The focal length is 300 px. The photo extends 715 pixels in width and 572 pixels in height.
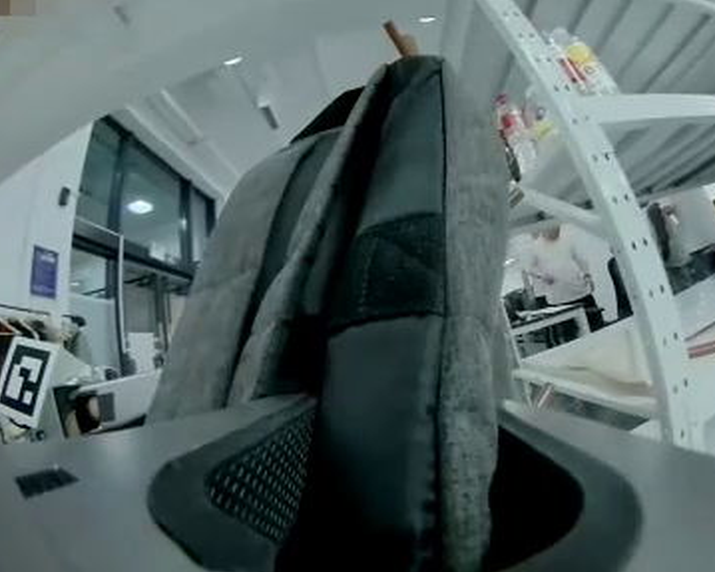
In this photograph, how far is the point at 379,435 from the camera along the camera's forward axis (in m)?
0.089

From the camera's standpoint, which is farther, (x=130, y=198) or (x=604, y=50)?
(x=130, y=198)

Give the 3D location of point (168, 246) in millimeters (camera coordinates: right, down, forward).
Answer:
(-3070, -562, 4524)

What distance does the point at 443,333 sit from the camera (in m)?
0.091

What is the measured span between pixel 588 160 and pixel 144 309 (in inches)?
199.81

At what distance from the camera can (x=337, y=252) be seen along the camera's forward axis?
0.382 ft

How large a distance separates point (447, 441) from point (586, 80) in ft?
1.749

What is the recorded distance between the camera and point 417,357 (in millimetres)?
90

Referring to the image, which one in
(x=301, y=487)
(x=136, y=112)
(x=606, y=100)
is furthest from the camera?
(x=136, y=112)

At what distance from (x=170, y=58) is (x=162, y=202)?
394.2cm

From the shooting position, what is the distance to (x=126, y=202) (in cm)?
365.7

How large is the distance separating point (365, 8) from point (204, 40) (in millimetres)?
842

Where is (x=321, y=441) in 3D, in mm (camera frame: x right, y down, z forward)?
(-13, 53, 101)

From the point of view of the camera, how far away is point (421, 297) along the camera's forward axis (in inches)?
3.75

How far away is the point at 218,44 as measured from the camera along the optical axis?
1.176 meters

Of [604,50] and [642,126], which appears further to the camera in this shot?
[604,50]

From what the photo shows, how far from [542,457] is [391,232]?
81 mm

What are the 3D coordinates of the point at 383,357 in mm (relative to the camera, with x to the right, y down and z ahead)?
(8, 23, 96)

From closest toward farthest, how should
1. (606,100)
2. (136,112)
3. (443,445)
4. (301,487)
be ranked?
(443,445), (301,487), (606,100), (136,112)

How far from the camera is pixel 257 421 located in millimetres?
84

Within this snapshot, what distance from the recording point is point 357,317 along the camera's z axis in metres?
0.102

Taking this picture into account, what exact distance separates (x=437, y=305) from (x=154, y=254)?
515.4cm

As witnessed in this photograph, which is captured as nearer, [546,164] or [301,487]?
[301,487]
